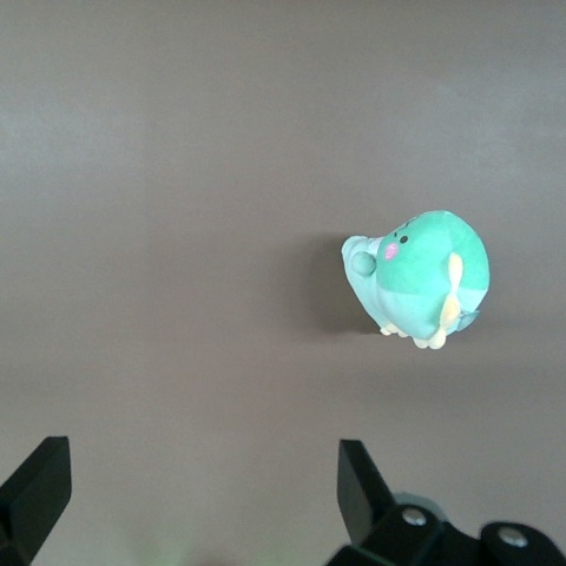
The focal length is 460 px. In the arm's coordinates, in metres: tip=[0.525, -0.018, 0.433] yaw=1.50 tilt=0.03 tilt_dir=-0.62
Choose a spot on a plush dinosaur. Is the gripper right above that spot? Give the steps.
Plush dinosaur: pixel (420, 277)
Where the gripper would land: (233, 282)
Gap right in the image ≈ 0.177 m
Gap up in the image ≈ 0.027 m
Image right, in the arm's axes = (cos(yaw), sin(yaw)) = (cos(1.50), sin(1.50)) = (0.071, 0.997)
Image up, in the arm's axes = (-sin(yaw), cos(yaw)) = (-0.997, 0.071)
Move = gap right × image right + gap up × image up = 0.177 × (0.071, 0.997) + 0.027 × (-0.997, 0.071) = (-0.014, 0.178) m
New position = tip + move = (0.525, -0.018) + (-0.014, 0.178) = (0.511, 0.160) m
Distance to move = √((-0.014)² + 0.178²) = 0.179 m
Lined up (within 0.02 m)? 0.179 ≥ 0.02, so no
